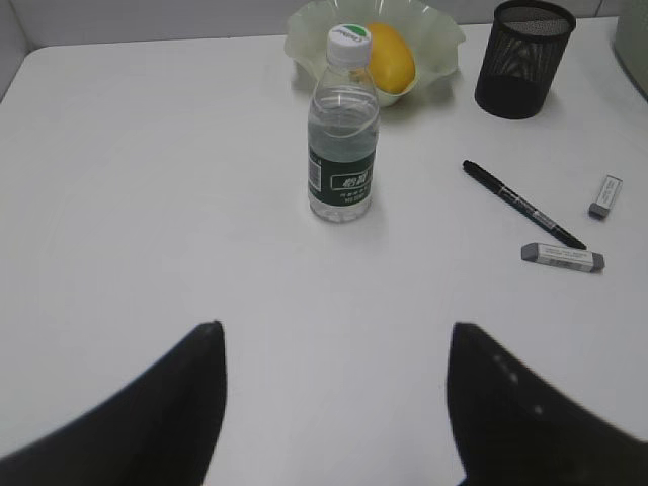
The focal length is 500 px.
For a straight-on approach to the bottle, shift the end effector 1.0 cm right and 1.8 cm up.
In the left-right direction, the black pen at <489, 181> is displaced from the claw by 15.8 cm right.
To grasp the eraser at <581, 260>, the jaws have to slide right.
Ignoring sideways offset, the eraser at <581, 260> is ahead of the fingertips along the gripper's axis by 28.9 cm.
The distance between the camera and the black pen comes out to 49.2 cm.
